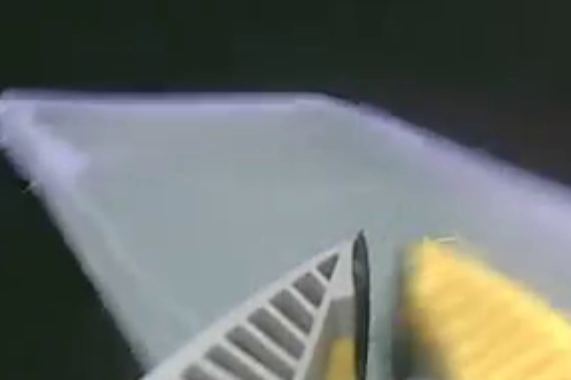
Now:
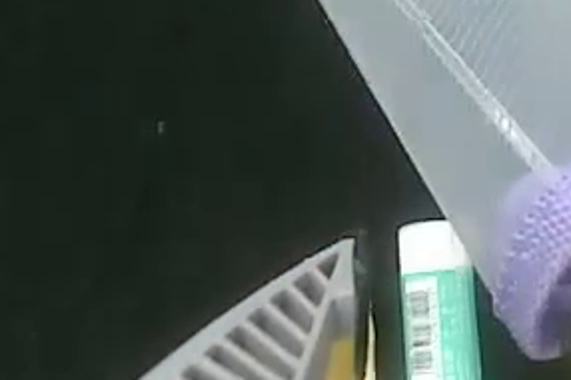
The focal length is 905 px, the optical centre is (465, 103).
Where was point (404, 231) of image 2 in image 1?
out of view
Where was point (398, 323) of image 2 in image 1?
out of view
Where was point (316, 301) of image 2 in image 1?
on the gripper
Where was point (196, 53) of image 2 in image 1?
out of view
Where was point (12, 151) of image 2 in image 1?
out of view
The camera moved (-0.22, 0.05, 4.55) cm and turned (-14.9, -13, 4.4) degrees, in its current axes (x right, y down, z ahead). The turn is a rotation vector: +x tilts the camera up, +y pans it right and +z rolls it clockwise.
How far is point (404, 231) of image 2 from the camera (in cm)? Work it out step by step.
Match in image 1: out of view, so can't triangulate
Estimated depth ≈ 25.4 cm
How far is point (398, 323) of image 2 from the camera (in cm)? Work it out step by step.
Match in image 1: out of view, so can't triangulate
Estimated depth ≈ 24.8 cm
